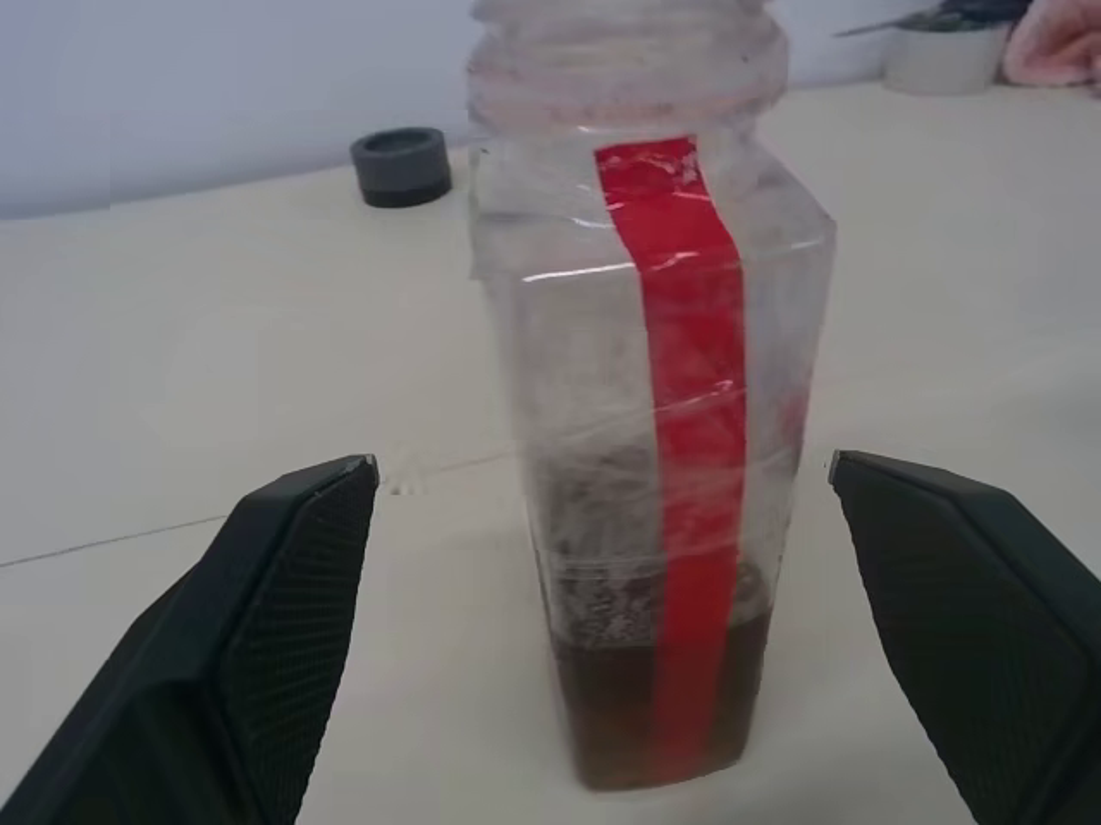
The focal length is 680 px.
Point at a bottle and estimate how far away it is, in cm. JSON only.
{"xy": [652, 432], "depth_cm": 9.5}
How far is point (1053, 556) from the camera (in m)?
0.065
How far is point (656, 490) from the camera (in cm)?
10.1
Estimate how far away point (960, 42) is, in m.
0.512
